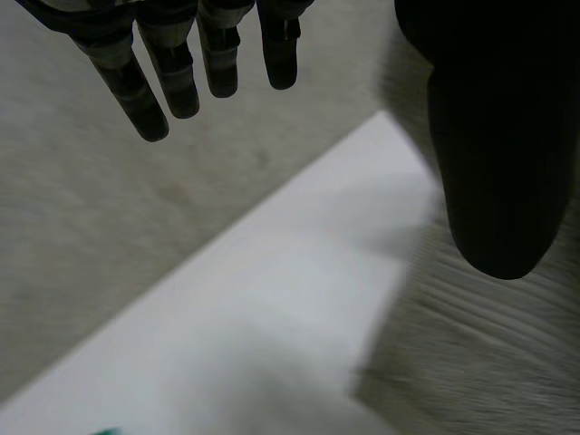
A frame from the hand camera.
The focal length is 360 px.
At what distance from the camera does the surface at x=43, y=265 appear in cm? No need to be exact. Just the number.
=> 47
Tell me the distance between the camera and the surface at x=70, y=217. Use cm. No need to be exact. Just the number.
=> 49
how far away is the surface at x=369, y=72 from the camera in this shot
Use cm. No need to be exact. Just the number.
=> 83
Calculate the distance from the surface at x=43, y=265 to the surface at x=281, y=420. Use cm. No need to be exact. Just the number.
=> 37
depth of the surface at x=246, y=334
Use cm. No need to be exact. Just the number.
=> 45
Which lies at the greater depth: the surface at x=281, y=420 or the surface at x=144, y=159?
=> surface at x=144, y=159
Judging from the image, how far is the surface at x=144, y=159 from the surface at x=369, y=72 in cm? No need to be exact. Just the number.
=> 56
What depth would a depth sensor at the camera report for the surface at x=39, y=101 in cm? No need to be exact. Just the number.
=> 45
